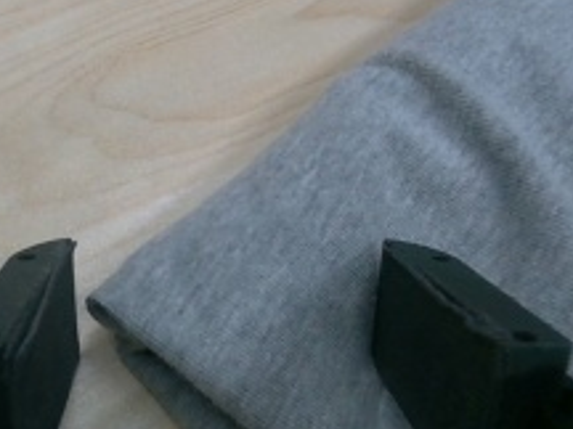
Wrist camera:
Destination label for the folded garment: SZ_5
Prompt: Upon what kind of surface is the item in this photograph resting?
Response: It is resting on a pale surface with a visible wood grain.

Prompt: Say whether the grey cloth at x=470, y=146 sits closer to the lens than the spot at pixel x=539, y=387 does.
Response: No

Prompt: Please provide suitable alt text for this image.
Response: Two dark gripper fingers are positioned near the corner of a folded grey fabric item.

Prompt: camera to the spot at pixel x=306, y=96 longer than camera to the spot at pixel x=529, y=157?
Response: Yes

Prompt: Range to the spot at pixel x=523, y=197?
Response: 11.4 cm

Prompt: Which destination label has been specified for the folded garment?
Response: The specified destination label is SZ_5.

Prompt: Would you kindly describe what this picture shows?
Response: The picture shows a close view of a soft grey fabric item with a folded corner lying on a light wood-grained surface, with two dark gripper fingers at the lower edge.

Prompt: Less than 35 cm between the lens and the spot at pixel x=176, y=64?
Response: Yes

